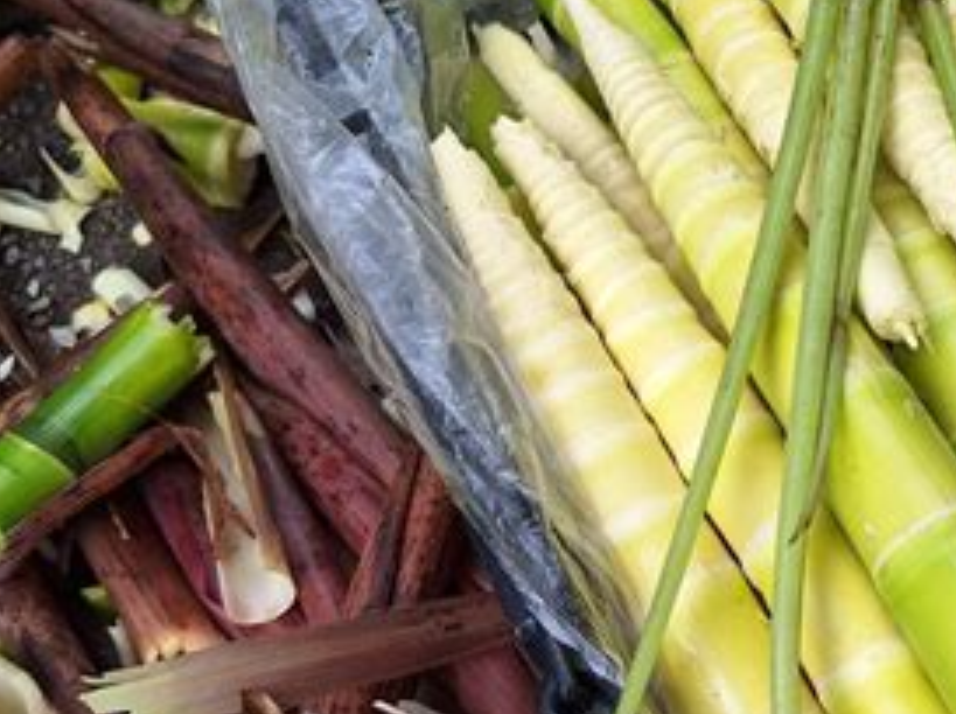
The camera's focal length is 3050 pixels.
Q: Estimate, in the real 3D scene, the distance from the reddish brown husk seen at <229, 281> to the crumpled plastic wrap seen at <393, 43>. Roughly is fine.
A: about 103 millimetres
